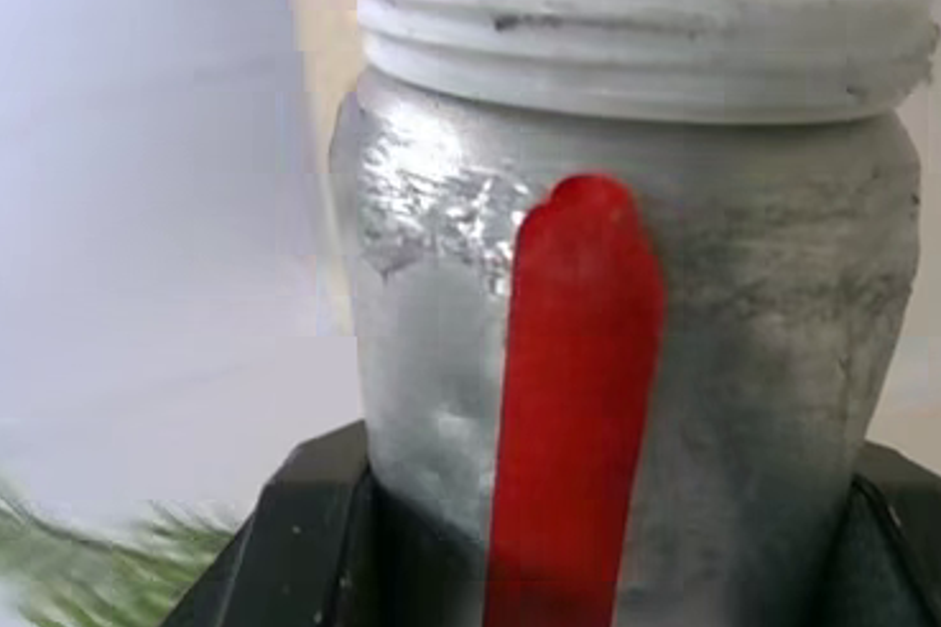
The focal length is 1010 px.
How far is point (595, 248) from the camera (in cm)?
6.1
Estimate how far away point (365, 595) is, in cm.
7.5
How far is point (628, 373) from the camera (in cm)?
6.3
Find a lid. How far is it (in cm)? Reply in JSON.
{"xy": [603, 19], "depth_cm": 5.7}
